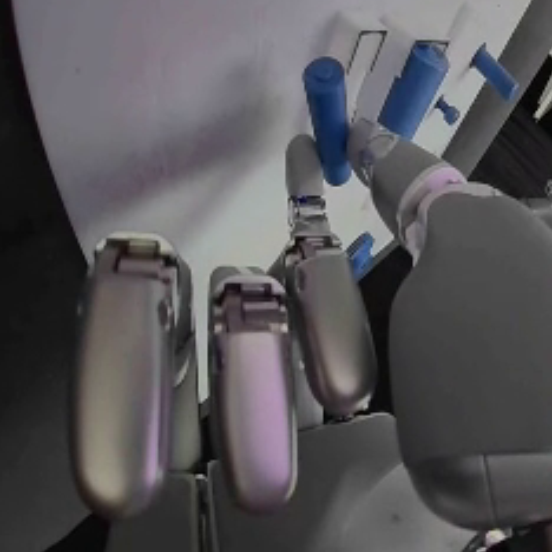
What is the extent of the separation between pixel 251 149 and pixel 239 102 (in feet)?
0.083

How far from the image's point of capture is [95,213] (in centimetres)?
10.7

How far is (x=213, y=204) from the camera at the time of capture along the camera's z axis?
0.150 m

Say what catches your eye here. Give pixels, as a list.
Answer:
- bar (326, 121)

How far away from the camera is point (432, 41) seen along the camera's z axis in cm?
12.8

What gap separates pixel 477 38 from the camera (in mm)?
183

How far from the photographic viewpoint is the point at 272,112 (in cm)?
13.1

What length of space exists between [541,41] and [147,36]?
547mm

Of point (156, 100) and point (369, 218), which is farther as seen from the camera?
point (369, 218)

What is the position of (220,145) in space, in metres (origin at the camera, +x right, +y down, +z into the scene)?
(-0.024, -0.042, 0.127)

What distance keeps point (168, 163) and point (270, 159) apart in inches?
2.18

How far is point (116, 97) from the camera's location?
3.36 inches

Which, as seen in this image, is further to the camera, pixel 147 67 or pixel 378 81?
pixel 378 81

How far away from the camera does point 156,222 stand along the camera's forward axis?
13.2 centimetres

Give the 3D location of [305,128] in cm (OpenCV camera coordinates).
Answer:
(1.3, -5.9, 15.3)

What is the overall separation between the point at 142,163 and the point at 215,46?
0.041 m

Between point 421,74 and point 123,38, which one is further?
point 421,74

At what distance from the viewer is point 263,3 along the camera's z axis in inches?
3.58
